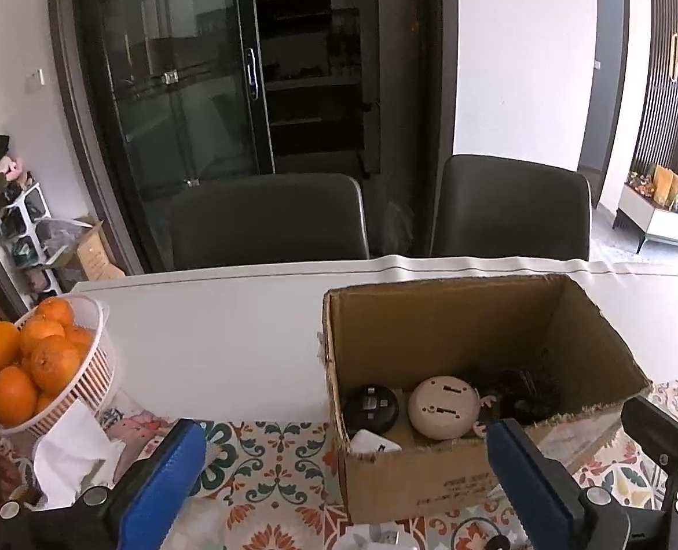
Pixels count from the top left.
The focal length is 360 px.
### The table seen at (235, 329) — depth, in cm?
Roughly 47.5 centimeters from the viewpoint.

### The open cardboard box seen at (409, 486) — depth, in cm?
Roughly 19.8 centimeters from the viewpoint.

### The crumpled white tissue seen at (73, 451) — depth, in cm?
Roughly 20.3 centimeters from the viewpoint.

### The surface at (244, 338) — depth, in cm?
Roughly 46.2 centimeters from the viewpoint.

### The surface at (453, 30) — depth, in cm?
Roughly 99.3 centimeters from the viewpoint.

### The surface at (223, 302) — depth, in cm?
Roughly 52.5 centimeters from the viewpoint.

